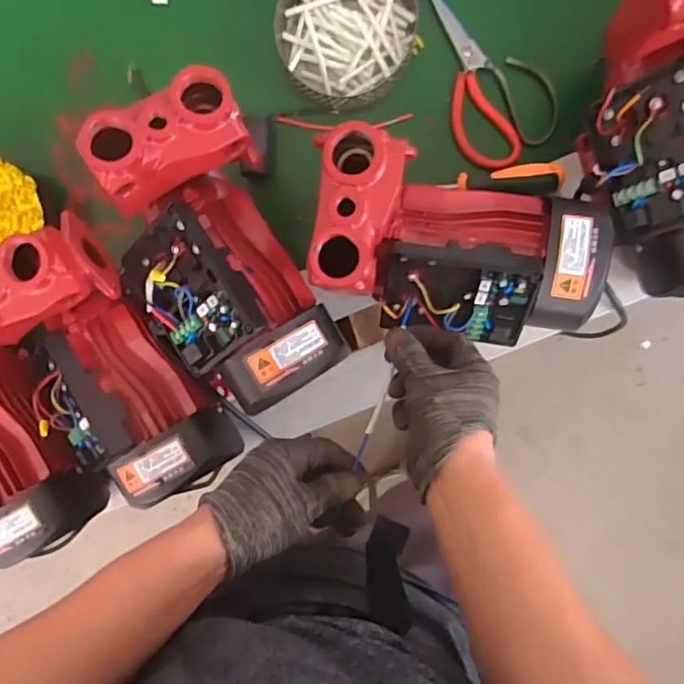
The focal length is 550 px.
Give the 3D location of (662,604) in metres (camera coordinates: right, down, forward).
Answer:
(0.760, 0.625, 1.303)

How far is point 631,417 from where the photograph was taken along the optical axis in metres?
1.278

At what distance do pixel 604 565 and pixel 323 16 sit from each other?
1330 mm

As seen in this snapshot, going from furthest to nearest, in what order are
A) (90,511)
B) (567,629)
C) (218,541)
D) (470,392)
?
(90,511), (470,392), (218,541), (567,629)

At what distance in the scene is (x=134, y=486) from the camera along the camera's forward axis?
496 mm

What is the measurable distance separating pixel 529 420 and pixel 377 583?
102.5cm

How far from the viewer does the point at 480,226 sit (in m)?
0.476

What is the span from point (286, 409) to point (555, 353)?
2.920ft

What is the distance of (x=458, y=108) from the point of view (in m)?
0.573

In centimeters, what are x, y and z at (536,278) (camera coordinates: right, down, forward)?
(15.5, -5.0, 44.8)

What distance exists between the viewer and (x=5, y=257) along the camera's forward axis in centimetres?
40.7

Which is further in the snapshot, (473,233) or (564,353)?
(564,353)

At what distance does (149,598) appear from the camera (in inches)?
13.60

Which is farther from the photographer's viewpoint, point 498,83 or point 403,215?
point 498,83

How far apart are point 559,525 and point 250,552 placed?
1188 mm

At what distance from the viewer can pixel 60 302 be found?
1.414ft

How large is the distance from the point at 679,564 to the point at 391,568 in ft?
4.006

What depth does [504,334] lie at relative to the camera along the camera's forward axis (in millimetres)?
487

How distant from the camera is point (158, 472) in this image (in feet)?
1.611

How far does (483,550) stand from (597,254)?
256mm

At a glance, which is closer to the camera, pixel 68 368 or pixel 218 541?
pixel 218 541

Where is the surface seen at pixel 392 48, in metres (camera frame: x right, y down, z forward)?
(0.050, -0.290, 0.563)

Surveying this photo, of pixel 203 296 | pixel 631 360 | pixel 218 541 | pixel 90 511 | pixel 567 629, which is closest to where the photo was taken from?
pixel 567 629
